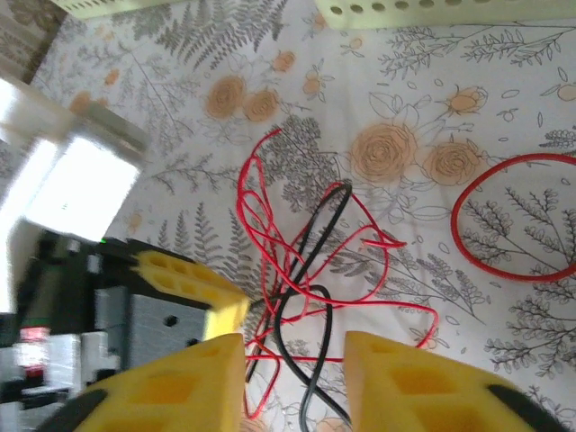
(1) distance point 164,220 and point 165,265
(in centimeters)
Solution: About 11.7 centimeters
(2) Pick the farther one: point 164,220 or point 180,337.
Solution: Point 164,220
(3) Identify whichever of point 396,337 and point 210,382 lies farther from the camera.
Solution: Point 396,337
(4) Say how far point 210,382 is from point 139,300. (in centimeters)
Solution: About 8.4 centimeters
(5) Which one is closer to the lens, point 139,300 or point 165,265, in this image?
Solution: Point 139,300
